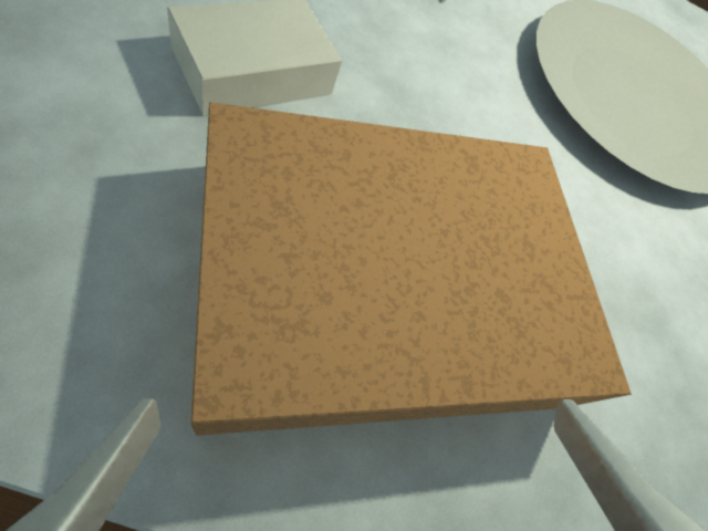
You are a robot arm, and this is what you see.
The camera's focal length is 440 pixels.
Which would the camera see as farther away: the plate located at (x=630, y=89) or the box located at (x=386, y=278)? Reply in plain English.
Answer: Ranking the plate located at (x=630, y=89) and the box located at (x=386, y=278) by depth, the farther comes out as the plate.
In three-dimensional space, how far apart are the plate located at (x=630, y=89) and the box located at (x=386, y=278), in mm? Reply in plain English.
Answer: Measured point to point, the plate located at (x=630, y=89) and the box located at (x=386, y=278) are 410 millimetres apart.
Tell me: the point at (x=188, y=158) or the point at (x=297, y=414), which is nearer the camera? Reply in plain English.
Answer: Between the point at (x=297, y=414) and the point at (x=188, y=158), the nearer to the camera turns out to be the point at (x=297, y=414).
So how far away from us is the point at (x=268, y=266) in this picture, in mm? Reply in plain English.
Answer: Seen from the camera, the point at (x=268, y=266) lies at a depth of 204 millimetres.
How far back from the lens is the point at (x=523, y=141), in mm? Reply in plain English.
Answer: The point at (x=523, y=141) sits 381 millimetres from the camera.
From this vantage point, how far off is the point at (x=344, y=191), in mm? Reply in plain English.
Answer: Seen from the camera, the point at (x=344, y=191) lies at a depth of 234 millimetres.
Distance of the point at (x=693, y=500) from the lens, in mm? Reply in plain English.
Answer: The distance between the lens and the point at (x=693, y=500) is 279 millimetres.
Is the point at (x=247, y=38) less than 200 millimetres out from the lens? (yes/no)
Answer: no
